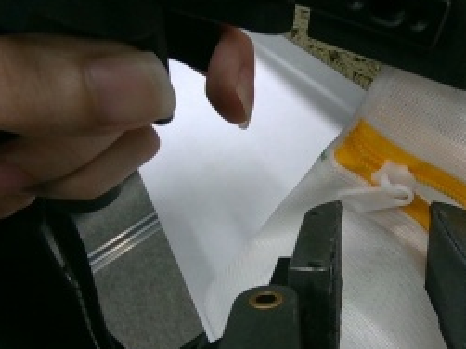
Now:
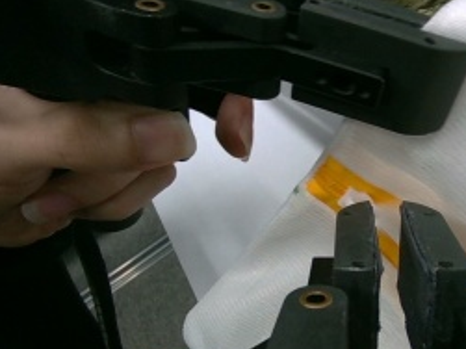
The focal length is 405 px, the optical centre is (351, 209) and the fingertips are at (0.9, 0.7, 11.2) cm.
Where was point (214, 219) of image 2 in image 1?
[208, 202]
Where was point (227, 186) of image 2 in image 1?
[223, 161]
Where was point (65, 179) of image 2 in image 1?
[14, 145]
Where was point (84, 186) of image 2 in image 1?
[37, 155]
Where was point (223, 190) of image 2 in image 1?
[219, 166]
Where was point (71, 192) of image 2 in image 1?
[21, 163]
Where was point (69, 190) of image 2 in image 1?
[18, 160]
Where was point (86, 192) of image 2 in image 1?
[40, 163]
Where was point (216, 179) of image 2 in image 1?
[209, 151]
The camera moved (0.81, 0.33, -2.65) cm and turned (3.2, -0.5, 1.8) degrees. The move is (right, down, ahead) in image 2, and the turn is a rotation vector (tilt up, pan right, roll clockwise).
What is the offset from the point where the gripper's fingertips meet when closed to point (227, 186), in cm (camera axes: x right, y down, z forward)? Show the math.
Same point in image 1: (223, 161)
Lens distortion: small
With the camera's turn undone = (223, 161) rotated by (-3.2, 0.5, -1.8) degrees = (226, 188)
Shift in y = 188 − 186 = 2 px, too small to triangulate
Depth ≈ 24.0 cm
Right of the camera = (x − centre x) × depth / focal length = (227 − 351) × 24.0 / 405 = -7.3 cm
Down from the camera = (y − centre y) × depth / focal length = (186 − 209) × 24.0 / 405 = -1.4 cm
Offset = (right, down, depth) − fingertips = (-7.3, -1.4, 24.0) − (0.9, 0.7, 11.2) = (-8.2, -2.1, 12.8) cm
Would closing now pinch that exact spot? no
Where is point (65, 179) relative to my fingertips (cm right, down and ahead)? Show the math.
Same point in image 1: (14, 145)
Lens distortion: small
With the camera's turn undone = (14, 145) rotated by (-3.2, 0.5, -1.8) degrees = (21, 179)
Shift in x = 21 − 65 = -44 px
Pixels from centre = 21 − 351 = -330 px
Depth = (focal length × move right − pixels from centre × move ahead) / shift = (405 × 0.81 − (-330) × (-2.65)) / (-44) = (328.05 − 874.5) / (-44) = -546.45 / (-44) = 12.4 cm
Right of the camera = (x − centre x) × depth / focal length = (65 − 351) × 12.4 / 405 = -8.8 cm
Down from the camera = (y − centre y) × depth / focal length = (179 − 209) × 12.4 / 405 = -0.9 cm
Offset = (right, down, depth) − fingertips = (-8.8, -0.9, 12.4) − (0.9, 0.7, 11.2) = (-9.7, -1.6, 1.2) cm
Would closing now pinch that exact spot? no
